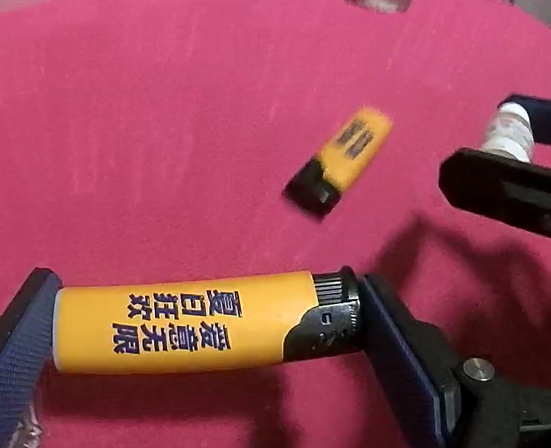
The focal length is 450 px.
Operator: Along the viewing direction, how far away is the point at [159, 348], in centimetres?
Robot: around 10.2 cm
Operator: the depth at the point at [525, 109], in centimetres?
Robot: around 16.2 cm
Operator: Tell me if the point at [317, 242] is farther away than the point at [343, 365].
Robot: yes
